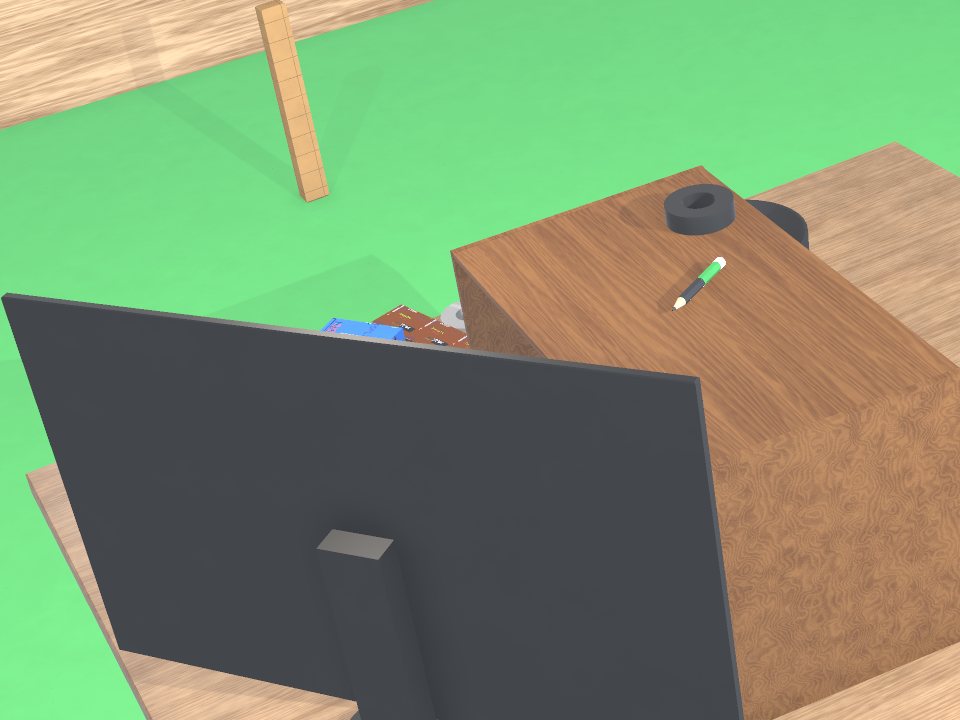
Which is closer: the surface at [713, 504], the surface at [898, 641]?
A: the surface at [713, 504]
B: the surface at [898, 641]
A
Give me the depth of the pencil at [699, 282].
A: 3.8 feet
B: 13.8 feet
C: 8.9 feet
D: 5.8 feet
D
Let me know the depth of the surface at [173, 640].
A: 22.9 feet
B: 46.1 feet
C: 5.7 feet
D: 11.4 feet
C
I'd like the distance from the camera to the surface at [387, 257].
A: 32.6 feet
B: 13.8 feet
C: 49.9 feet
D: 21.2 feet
B
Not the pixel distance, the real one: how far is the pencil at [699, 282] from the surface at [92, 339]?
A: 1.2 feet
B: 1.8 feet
B
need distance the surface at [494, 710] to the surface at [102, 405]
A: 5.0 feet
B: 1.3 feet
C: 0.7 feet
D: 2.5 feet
B
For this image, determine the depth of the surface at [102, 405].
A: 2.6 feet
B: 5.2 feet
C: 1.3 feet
B
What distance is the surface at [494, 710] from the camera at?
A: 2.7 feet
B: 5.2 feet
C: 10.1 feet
B
